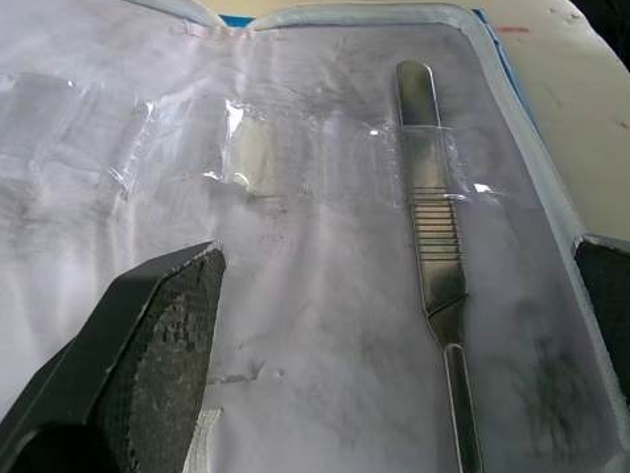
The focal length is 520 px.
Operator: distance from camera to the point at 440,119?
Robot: 0.138m
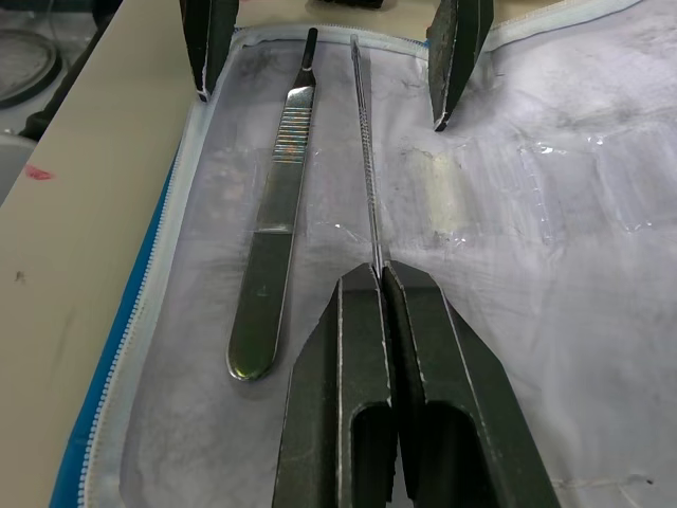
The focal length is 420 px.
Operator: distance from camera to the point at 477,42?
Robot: 0.127m
